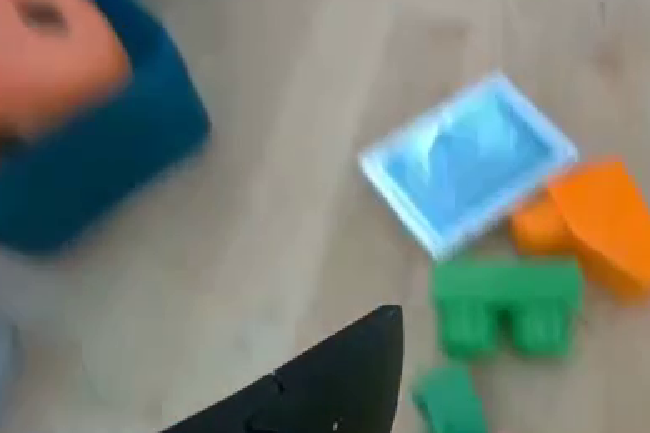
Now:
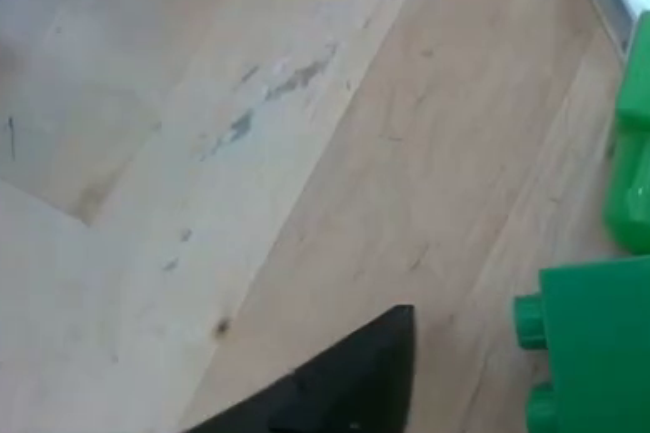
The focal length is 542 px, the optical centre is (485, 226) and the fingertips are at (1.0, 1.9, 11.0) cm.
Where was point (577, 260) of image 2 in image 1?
[434, 366]
